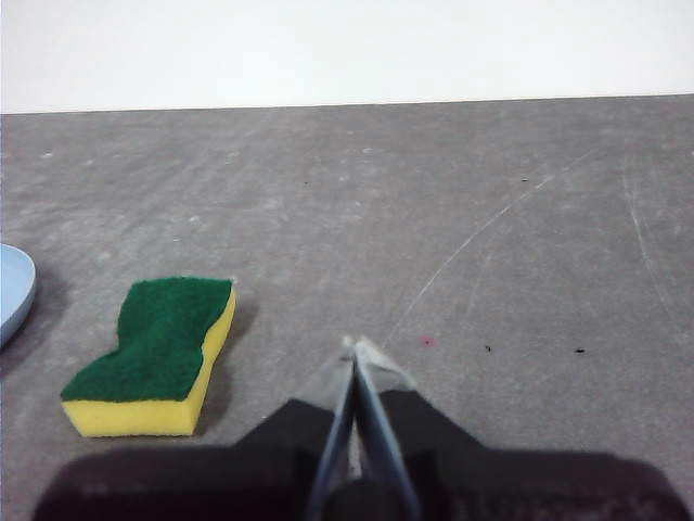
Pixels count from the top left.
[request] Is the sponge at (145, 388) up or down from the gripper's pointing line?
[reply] down
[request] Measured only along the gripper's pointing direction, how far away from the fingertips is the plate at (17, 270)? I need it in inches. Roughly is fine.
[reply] 9 in
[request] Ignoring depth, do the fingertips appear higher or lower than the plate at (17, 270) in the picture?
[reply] lower
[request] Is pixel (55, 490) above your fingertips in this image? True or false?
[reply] false
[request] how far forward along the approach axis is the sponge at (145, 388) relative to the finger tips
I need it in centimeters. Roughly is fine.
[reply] 9 cm
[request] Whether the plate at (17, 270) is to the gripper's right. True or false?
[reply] false
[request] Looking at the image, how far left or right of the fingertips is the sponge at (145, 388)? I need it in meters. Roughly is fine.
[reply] 0.11 m left
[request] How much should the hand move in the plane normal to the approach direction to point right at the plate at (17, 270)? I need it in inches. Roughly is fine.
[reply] 10 in left, then 3 in down
